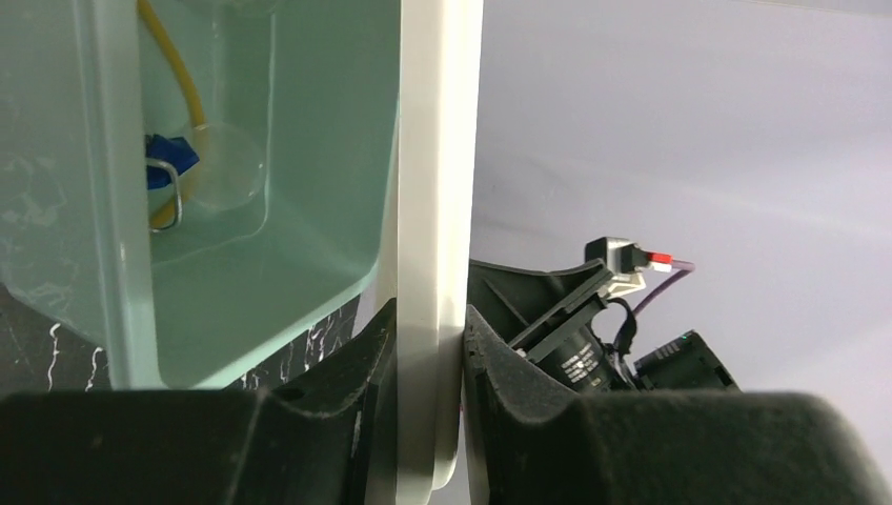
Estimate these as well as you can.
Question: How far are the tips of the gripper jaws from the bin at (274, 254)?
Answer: 21.4 cm

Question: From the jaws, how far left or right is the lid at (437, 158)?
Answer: Right 0.2 cm

